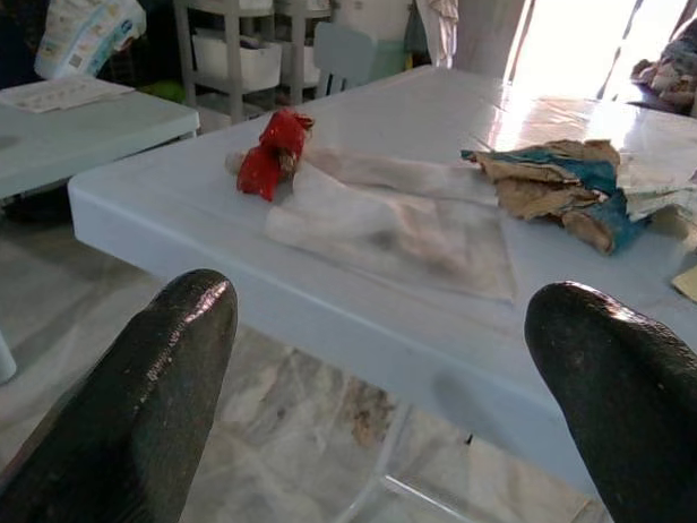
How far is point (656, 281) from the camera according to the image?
288mm

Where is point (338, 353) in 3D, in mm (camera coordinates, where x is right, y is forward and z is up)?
(-5, 243, -48)

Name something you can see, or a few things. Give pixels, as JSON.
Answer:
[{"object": "clear plastic bag", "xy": [399, 220]}]

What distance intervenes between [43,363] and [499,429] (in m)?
1.159

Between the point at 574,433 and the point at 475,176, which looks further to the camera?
the point at 475,176

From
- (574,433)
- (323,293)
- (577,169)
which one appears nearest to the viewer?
(574,433)

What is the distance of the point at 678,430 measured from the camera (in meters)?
0.062

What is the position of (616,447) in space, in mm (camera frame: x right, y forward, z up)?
(44, 75, -30)

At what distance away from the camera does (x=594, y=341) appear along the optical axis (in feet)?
0.262

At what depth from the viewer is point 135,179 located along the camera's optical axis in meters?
0.329

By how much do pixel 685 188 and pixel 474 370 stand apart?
0.766ft

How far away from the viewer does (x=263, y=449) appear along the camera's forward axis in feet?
3.110

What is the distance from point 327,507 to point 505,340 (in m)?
0.779

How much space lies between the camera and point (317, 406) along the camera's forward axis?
1.043m

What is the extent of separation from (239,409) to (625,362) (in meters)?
1.034

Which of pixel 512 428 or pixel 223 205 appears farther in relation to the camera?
pixel 223 205

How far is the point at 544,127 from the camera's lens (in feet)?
1.965

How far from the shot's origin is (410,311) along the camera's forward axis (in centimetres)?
24.0
